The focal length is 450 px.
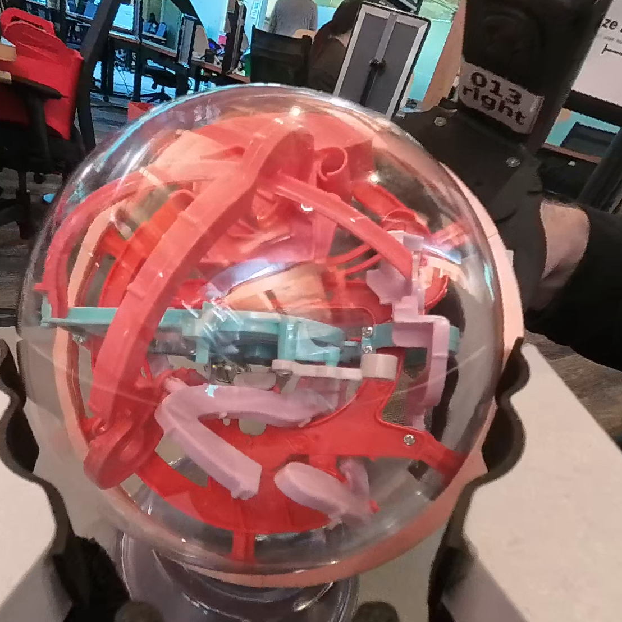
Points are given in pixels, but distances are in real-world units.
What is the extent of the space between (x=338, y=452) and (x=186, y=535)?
0.045m

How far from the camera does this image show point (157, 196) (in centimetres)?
11.8

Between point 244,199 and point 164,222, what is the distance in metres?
0.021

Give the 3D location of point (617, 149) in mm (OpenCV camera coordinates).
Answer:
(284, -147, 492)

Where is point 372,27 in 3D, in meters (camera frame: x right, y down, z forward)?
(0.186, -0.947, 1.724)

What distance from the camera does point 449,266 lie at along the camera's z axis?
127 millimetres

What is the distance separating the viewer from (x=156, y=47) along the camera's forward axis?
4406mm

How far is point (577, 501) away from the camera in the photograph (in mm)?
77

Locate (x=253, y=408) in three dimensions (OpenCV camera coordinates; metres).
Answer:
(-0.015, 0.024, 0.107)

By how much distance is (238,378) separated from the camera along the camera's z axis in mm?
110

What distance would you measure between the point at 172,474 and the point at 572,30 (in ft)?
0.621

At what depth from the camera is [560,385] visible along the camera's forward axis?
4.25 inches

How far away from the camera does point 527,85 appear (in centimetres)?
20.5

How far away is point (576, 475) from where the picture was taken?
3.24 inches

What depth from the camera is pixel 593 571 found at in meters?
0.065
